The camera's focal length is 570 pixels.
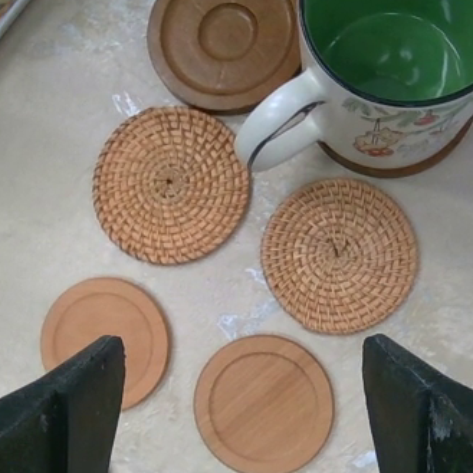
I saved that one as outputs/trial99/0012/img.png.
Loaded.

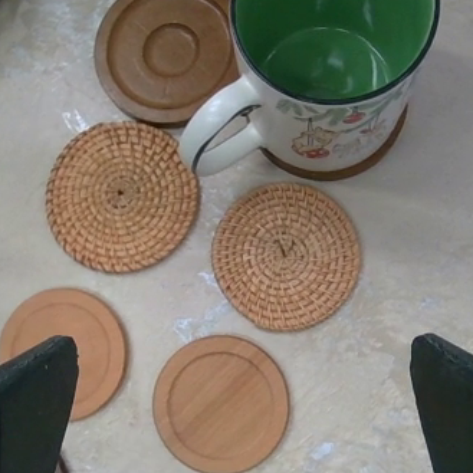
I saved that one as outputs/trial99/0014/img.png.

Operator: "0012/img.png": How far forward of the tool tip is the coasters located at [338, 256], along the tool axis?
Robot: 159mm
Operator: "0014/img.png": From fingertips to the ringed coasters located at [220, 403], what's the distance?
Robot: 230mm
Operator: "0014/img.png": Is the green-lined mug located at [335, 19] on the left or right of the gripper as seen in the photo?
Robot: right
